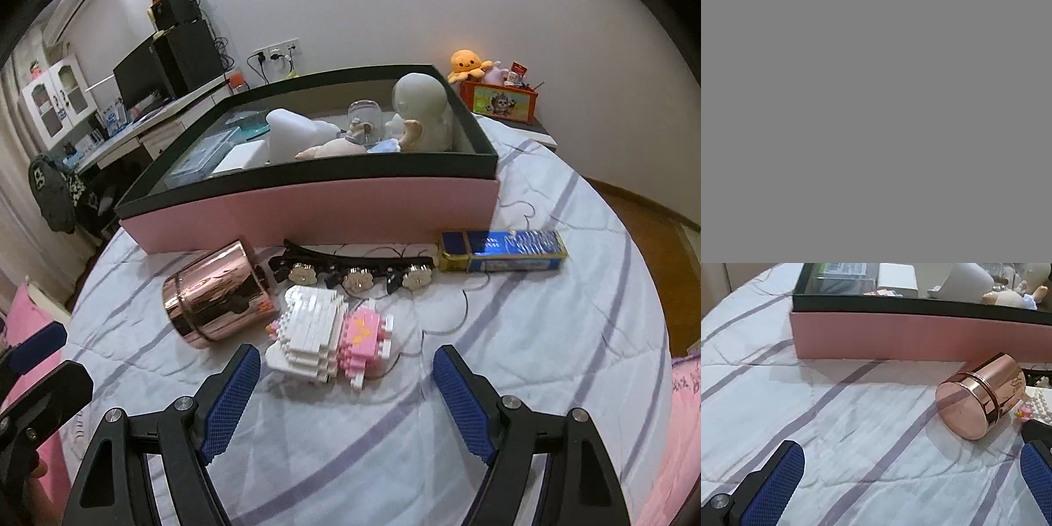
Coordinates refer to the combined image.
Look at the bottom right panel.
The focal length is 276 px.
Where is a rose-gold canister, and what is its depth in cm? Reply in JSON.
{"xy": [981, 395], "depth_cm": 16.4}
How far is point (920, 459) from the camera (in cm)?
16.9
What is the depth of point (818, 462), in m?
0.15
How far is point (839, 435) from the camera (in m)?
0.17
